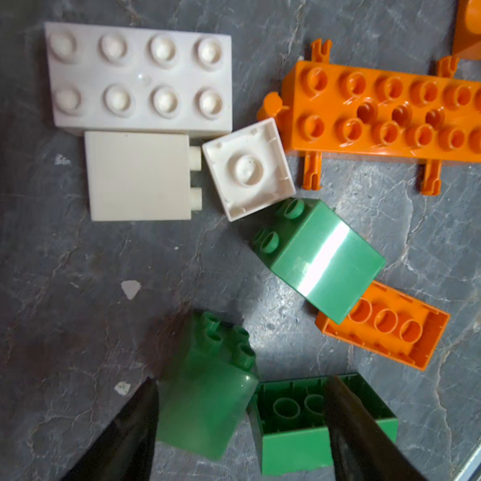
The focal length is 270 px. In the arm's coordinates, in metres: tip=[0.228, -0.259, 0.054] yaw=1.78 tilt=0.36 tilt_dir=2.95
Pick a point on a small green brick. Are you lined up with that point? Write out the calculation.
Small green brick: at (205, 399)
Where the gripper would land: (237, 370)
Error right in the picture ≈ -0.012 m
Error up in the picture ≈ -0.011 m
Picture right, in the arm's axes = (cos(yaw), sin(yaw)) = (cos(1.78), sin(1.78)) = (-0.208, 0.978)
Picture up, in the arm's axes = (-sin(yaw), cos(yaw)) = (-0.978, -0.208)
Move = error right · picture right + error up · picture up = -0.012 · (-0.208, 0.978) + (-0.011) · (-0.978, -0.208) = (0.013, -0.009) m
Target = tip + move = (0.228, -0.259) + (0.013, -0.009) = (0.241, -0.268) m
Distance to move = √(0.013² + (-0.009)²) = 0.016 m
Lined up (within 0.02 m)? 0.016 < 0.02, so yes
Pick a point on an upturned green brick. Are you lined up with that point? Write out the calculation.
Upturned green brick: at (293, 433)
Where the gripper would land: (237, 370)
Error right in the picture ≈ 0.025 m
Error up in the picture ≈ -0.032 m
Picture right, in the arm's axes = (cos(yaw), sin(yaw)) = (cos(1.78), sin(1.78)) = (-0.208, 0.978)
Picture up, in the arm's axes = (-sin(yaw), cos(yaw)) = (-0.978, -0.208)
Move = error right · picture right + error up · picture up = 0.025 · (-0.208, 0.978) + (-0.032) · (-0.978, -0.208) = (0.026, 0.031) m
Target = tip + move = (0.228, -0.259) + (0.026, 0.031) = (0.254, -0.228) m
Distance to move = √(0.026² + 0.031²) = 0.040 m
Lined up (within 0.02 m)? 0.040 ≥ 0.02, so no
